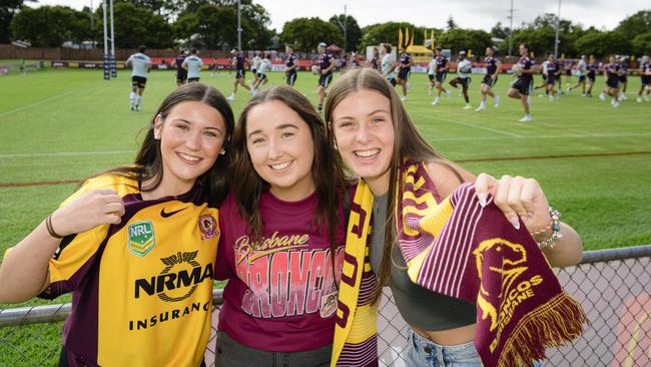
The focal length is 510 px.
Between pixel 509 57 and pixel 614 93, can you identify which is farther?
pixel 509 57

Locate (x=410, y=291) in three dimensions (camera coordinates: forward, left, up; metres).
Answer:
(1.98, -0.33, -0.42)

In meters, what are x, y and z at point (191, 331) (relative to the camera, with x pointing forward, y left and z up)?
(2.09, 0.55, -0.61)

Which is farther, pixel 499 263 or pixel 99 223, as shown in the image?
pixel 99 223

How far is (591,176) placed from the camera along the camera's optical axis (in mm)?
8273

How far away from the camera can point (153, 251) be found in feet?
6.36

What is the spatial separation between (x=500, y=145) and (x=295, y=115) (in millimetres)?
9561

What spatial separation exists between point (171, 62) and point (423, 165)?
2187 inches

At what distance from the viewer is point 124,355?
1895mm

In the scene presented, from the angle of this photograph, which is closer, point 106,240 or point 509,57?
point 106,240

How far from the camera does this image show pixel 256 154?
2.17m

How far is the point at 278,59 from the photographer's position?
55969 mm

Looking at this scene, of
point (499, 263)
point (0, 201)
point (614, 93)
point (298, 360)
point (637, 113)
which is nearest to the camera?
point (499, 263)

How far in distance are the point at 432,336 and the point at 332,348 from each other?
0.44m

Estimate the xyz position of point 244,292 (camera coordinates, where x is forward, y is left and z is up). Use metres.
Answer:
(2.18, 0.35, -0.47)

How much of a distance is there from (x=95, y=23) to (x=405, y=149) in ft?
260

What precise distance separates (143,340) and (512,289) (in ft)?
4.39

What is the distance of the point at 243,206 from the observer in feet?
7.32

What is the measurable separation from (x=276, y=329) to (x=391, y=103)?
1.05 meters

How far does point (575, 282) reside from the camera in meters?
4.29

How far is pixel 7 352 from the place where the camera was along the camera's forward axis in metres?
3.21

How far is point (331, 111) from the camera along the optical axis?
227cm

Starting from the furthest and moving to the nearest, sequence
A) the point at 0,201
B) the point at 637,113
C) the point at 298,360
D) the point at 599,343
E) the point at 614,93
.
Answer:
the point at 614,93 > the point at 637,113 > the point at 0,201 > the point at 599,343 > the point at 298,360
